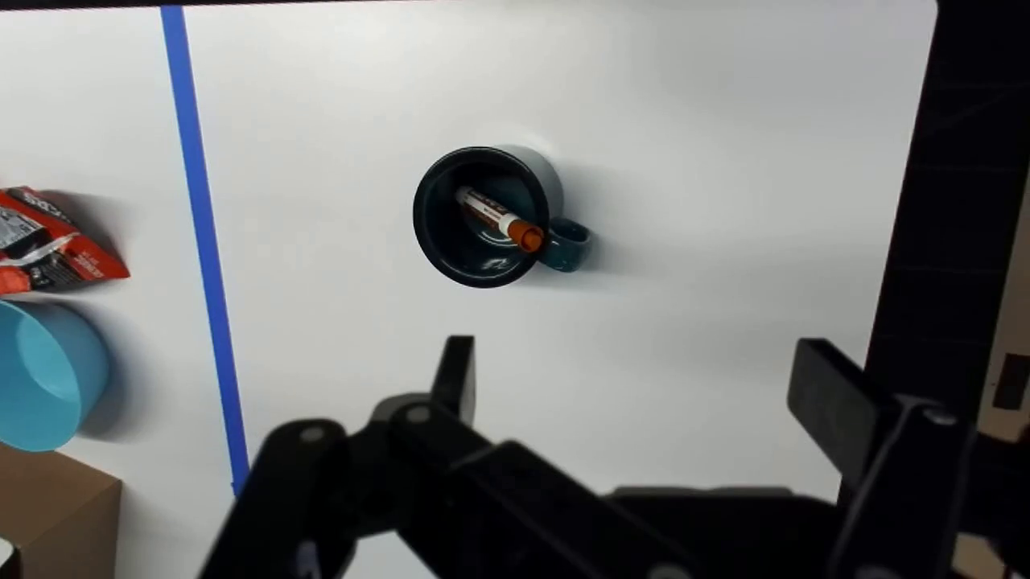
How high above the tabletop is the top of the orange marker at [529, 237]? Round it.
11 cm

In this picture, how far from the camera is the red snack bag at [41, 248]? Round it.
57 cm

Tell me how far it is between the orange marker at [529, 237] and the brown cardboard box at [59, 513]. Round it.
65 cm

